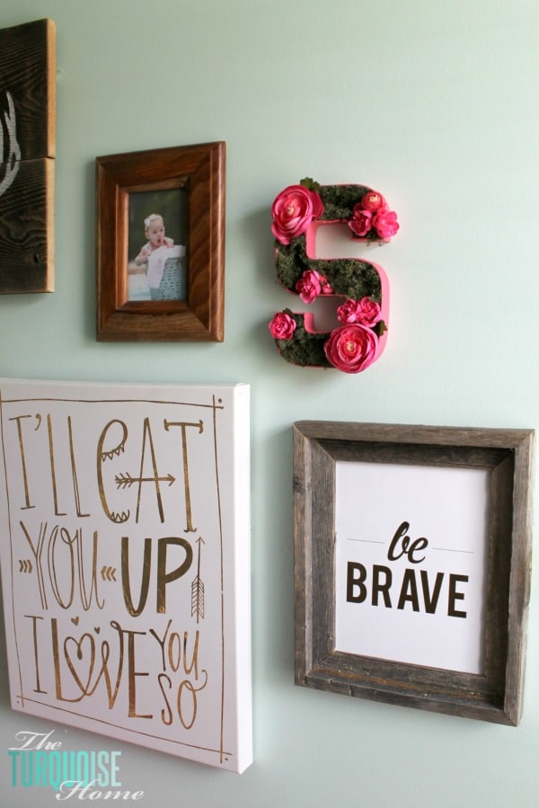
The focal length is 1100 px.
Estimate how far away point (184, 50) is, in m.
1.473
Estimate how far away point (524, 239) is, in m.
1.297
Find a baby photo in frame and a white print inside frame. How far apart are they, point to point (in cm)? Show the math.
Baby photo in frame: at (160, 244), depth ≈ 149.4 cm
White print inside frame: at (410, 563), depth ≈ 136.6 cm
Difference across the image ≈ 52.6 cm
Depth difference = 149.4 - 136.6 = 12.8 cm
Straight-line distance = √(difference across the image² + depth difference²) = √(52.6² + 12.8²) = 54.1 cm
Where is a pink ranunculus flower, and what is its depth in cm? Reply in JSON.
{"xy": [294, 212], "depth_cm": 135.3}
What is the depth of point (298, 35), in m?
1.394
